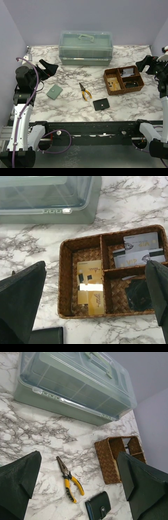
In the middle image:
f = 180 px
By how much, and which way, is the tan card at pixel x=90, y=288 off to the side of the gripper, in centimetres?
It's 2.9 cm to the left.
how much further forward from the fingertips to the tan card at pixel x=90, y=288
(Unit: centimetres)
12.6 cm in the pointing direction.
